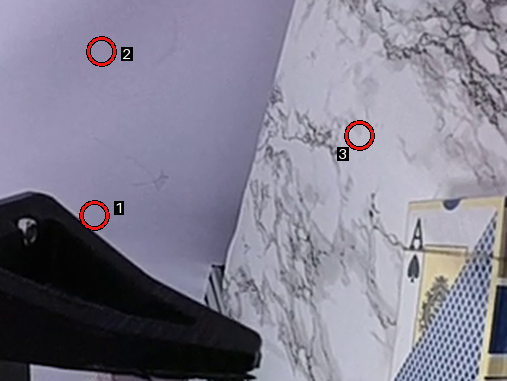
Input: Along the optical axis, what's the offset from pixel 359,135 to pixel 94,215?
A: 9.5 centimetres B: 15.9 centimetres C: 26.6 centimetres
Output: C
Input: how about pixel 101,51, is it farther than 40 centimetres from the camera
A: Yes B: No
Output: A
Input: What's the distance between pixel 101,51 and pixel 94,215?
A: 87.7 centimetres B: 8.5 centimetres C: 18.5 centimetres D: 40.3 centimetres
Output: C
